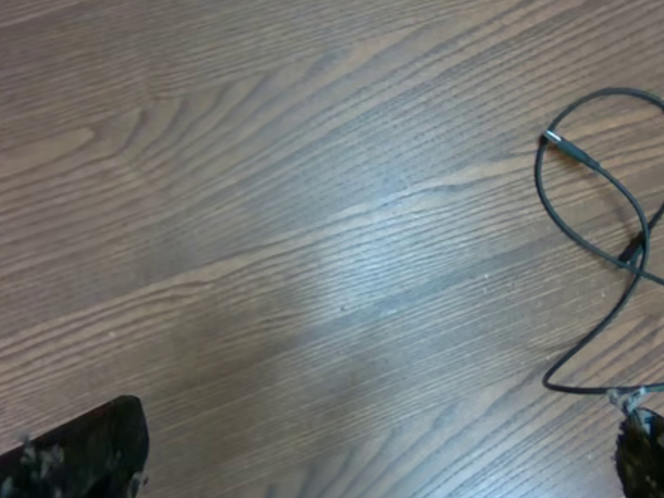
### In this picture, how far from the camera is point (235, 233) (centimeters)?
Looks like 36.4 centimeters.

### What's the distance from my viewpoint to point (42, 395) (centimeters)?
That's 35.2 centimeters.

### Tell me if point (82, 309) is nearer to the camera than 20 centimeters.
nope

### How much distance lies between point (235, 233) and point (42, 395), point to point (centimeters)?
Straight line: 16.9 centimeters.

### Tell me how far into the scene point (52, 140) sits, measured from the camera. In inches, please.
Estimated at 14.5 inches.

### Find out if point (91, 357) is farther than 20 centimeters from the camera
yep

